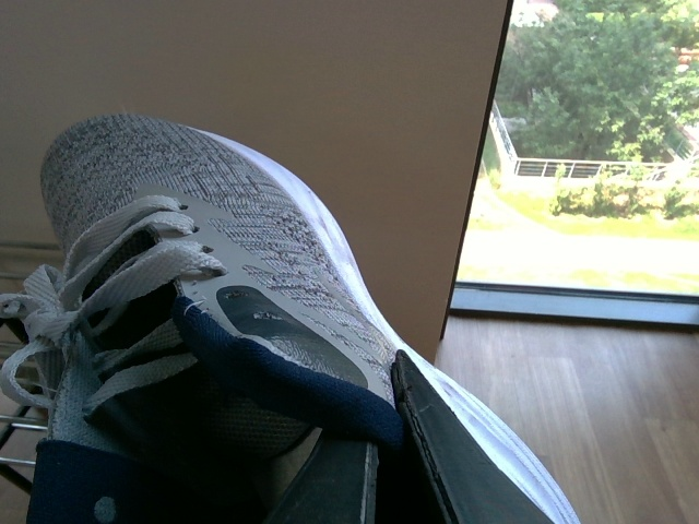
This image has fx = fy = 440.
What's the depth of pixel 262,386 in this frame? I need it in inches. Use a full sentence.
Relative to the camera, pixel 262,386 sits at a depth of 2.9 inches.
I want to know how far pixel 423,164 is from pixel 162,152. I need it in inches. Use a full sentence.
Pixel 423,164 and pixel 162,152 are 13.8 inches apart.
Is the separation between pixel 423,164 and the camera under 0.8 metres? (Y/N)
Y
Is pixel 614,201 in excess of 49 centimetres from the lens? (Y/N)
Y
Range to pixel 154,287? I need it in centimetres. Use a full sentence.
Pixel 154,287 appears at a camera distance of 11.4 centimetres.
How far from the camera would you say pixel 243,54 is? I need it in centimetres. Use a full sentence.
Looking through the camera, pixel 243,54 is about 41.2 centimetres away.
